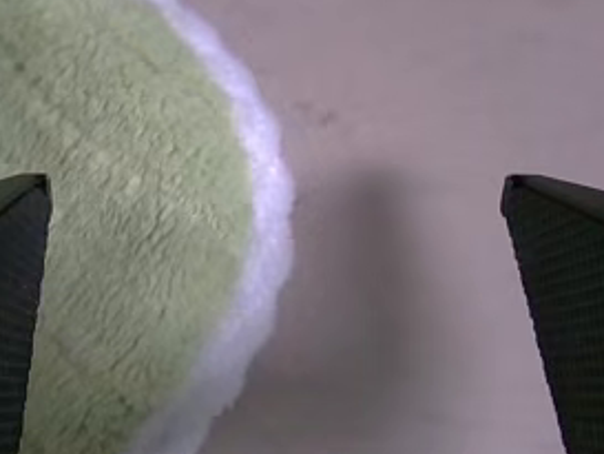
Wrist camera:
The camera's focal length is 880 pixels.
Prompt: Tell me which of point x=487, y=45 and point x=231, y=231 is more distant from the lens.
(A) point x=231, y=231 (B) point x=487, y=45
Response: B

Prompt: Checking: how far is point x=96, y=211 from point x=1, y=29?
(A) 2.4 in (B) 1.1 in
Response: B

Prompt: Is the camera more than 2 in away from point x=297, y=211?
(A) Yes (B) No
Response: A

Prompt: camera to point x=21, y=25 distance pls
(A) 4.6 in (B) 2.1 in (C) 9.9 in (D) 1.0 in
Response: A

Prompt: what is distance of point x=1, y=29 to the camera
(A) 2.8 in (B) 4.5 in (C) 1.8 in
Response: B

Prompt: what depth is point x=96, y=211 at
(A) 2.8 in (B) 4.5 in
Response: B

